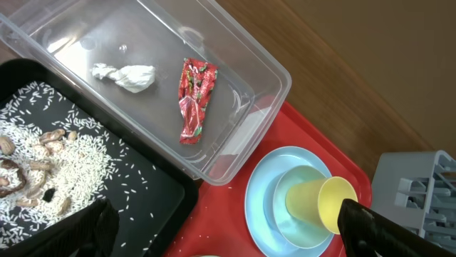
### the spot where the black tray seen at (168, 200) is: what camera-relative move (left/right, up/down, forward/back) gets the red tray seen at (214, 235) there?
Left 6.3cm, up 5.5cm, back 1.4cm

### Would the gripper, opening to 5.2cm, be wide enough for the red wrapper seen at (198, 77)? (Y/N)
Y

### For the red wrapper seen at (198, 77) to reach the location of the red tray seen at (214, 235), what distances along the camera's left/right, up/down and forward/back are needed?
Right 2.7cm, down 23.3cm, back 2.5cm

